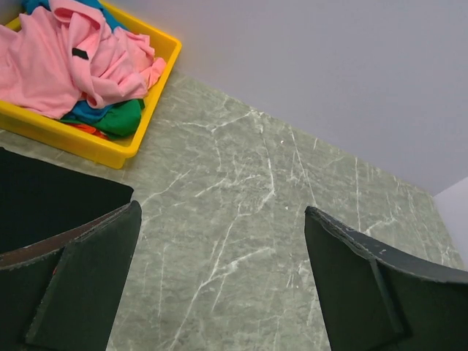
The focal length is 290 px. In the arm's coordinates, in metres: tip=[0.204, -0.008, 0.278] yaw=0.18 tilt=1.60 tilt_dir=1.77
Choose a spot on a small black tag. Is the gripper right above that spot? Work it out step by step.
Small black tag: pixel (78, 53)
Spot straight below the gripper: (120, 328)
Gap right in the picture ≈ -0.161 m
Gap up in the picture ≈ 0.293 m
Picture right, in the arm's axes = (cos(yaw), sin(yaw)) = (cos(0.18), sin(0.18)) = (0.984, 0.179)
Picture up, in the arm's axes = (-sin(yaw), cos(yaw)) = (-0.179, 0.984)
Move = gap right * picture right + gap up * picture up = -0.161 * (0.984, 0.179) + 0.293 * (-0.179, 0.984) = (-0.211, 0.259) m
Target = tip + move = (0.204, -0.008) + (-0.211, 0.259) = (-0.007, 0.251) m
Distance to move = sqrt((-0.211)^2 + 0.259^2) = 0.334 m
Lined up (within 0.02 m)? 0.334 >= 0.02, so no
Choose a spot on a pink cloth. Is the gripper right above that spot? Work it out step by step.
Pink cloth: pixel (44, 80)
Spot straight below the gripper: (120, 328)
Gap right in the picture ≈ -0.191 m
Gap up in the picture ≈ 0.267 m
Picture right, in the arm's axes = (cos(yaw), sin(yaw)) = (cos(0.18), sin(0.18)) = (0.984, 0.179)
Picture up, in the arm's axes = (-sin(yaw), cos(yaw)) = (-0.179, 0.984)
Move = gap right * picture right + gap up * picture up = -0.191 * (0.984, 0.179) + 0.267 * (-0.179, 0.984) = (-0.236, 0.229) m
Target = tip + move = (0.204, -0.008) + (-0.236, 0.229) = (-0.032, 0.221) m
Distance to move = sqrt((-0.236)^2 + 0.229^2) = 0.329 m
Lined up (within 0.02 m)? 0.329 >= 0.02, so no
